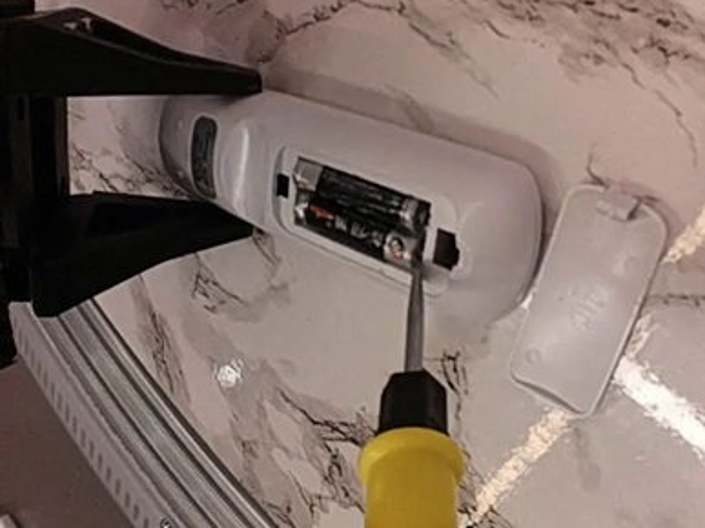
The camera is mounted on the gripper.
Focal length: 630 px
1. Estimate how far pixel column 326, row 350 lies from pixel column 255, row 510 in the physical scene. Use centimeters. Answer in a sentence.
It comes to 10 cm.
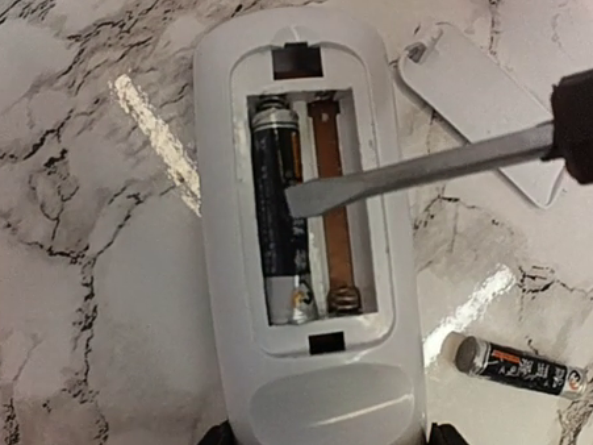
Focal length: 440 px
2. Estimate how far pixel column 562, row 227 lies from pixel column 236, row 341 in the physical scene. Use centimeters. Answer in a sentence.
It comes to 10 cm.
